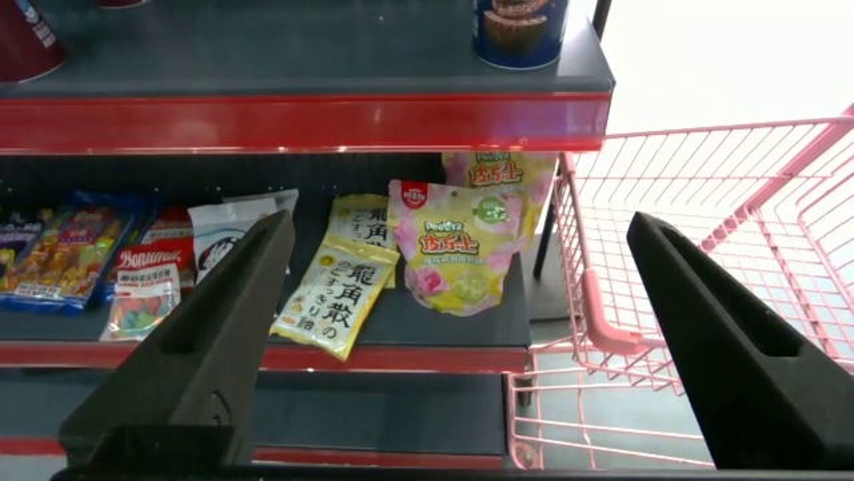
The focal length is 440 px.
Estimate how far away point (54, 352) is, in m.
0.66
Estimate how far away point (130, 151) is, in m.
0.33
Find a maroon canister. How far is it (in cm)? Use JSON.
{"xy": [31, 48], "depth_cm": 31.8}
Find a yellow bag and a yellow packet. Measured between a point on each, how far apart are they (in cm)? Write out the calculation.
Yellow bag: pixel (505, 171), depth ≈ 65.2 cm
Yellow packet: pixel (327, 307), depth ≈ 65.0 cm
Gap in the image plane ≈ 33.0 cm
Depth gap = 65.2 - 65.0 = 0.2 cm
Total distance = √(gap in the image plane² + depth gap²) = √(33.0² + 0.2²) = 33.0 cm
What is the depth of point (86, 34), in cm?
37.1
